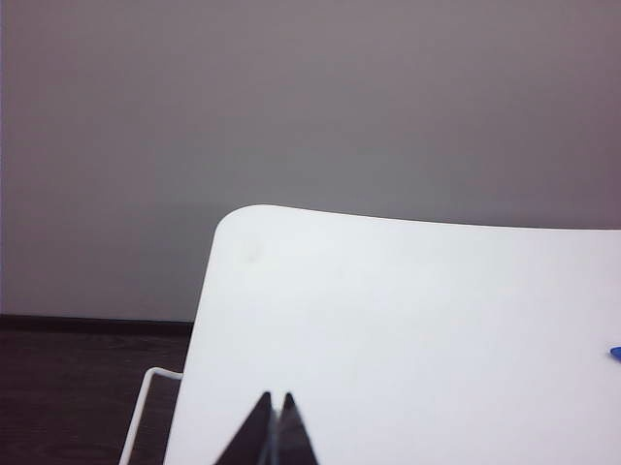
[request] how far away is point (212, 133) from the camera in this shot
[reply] Approximately 69.8 cm.
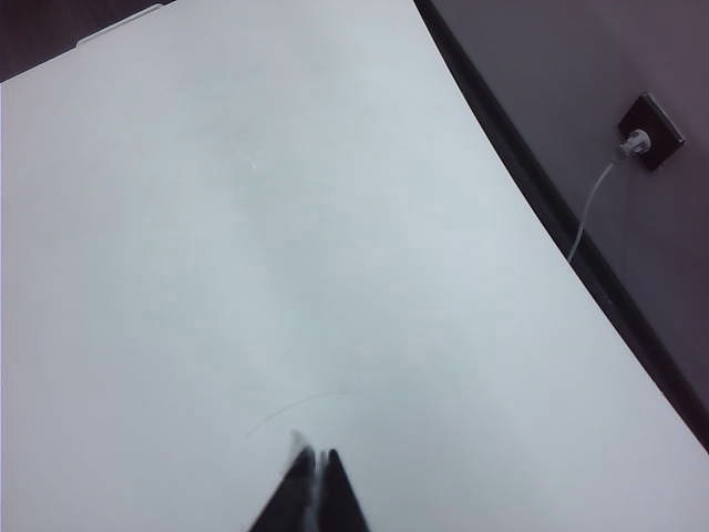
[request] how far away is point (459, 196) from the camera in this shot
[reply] Approximately 37.0 cm.
